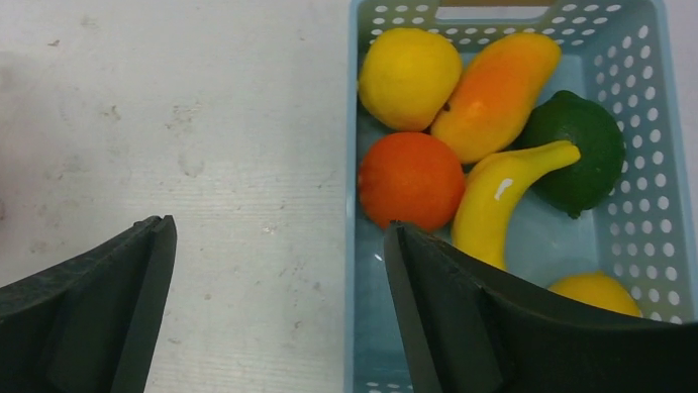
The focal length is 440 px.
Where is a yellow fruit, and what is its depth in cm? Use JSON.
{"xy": [413, 63], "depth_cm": 31.1}
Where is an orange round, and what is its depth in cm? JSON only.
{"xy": [410, 169], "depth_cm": 29.7}
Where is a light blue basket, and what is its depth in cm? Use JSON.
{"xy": [630, 237], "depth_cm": 30.8}
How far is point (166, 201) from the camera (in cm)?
38.2
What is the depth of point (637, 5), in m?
0.299
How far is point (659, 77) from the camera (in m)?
0.286
